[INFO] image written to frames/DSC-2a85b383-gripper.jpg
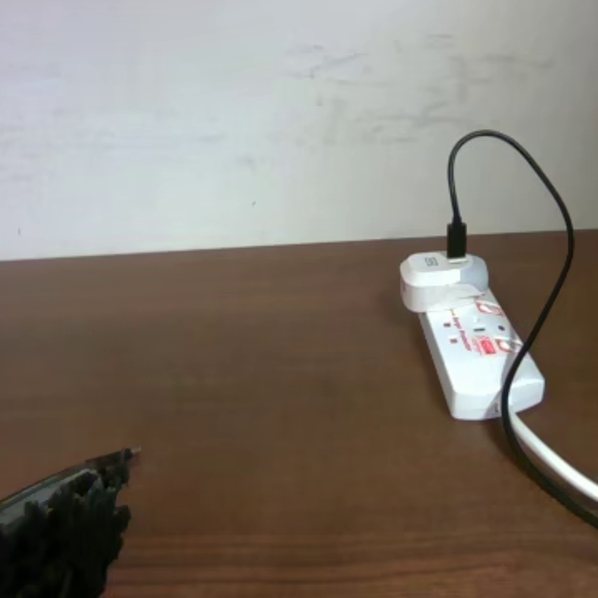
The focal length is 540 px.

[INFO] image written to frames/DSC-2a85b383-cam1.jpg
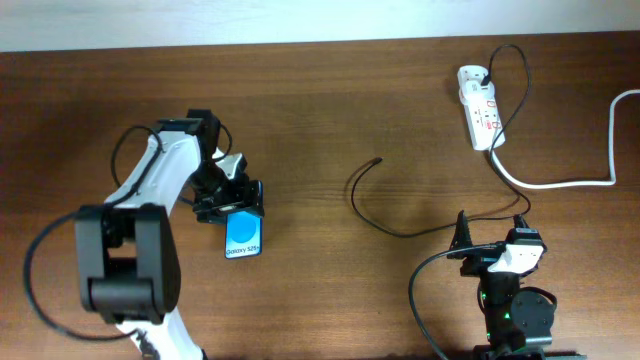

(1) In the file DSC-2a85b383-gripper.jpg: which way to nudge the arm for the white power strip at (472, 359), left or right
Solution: right
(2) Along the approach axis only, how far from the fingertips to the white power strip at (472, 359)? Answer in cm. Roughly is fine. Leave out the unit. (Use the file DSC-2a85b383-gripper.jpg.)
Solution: 25
